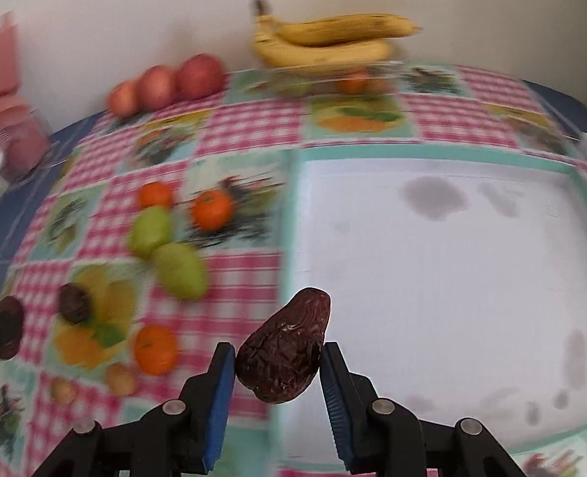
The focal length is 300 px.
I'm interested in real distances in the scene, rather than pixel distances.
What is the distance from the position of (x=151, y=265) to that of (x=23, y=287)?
0.714ft

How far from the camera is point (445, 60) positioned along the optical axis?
0.400 metres

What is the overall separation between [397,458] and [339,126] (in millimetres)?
305

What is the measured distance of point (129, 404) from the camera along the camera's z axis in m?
0.172

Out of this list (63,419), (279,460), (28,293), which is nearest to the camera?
(279,460)

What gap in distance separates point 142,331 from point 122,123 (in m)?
0.425

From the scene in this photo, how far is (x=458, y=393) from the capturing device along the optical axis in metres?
0.148

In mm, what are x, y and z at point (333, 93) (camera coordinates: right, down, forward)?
(53, -189, 357)

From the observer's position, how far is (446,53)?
390mm

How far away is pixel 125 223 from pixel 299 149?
196 millimetres

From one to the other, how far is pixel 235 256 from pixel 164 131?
0.250 meters

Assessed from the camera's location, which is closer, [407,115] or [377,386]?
[377,386]

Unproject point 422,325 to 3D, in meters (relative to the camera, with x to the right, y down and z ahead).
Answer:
(0.085, 0.055, 0.178)

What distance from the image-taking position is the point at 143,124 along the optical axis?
409 millimetres

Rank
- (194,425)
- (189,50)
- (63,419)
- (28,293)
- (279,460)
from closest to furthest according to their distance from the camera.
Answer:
(194,425), (279,460), (63,419), (28,293), (189,50)

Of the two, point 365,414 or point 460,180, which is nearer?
point 365,414

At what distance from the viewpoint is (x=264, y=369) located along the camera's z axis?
105 mm

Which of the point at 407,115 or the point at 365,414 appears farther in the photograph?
the point at 407,115

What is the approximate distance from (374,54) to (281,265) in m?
0.280

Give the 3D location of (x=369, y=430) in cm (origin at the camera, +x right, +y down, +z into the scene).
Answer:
(2.0, 4.8, 6.3)

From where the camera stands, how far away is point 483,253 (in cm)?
19.9

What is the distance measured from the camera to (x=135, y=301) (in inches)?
8.88

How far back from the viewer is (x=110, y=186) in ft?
1.077
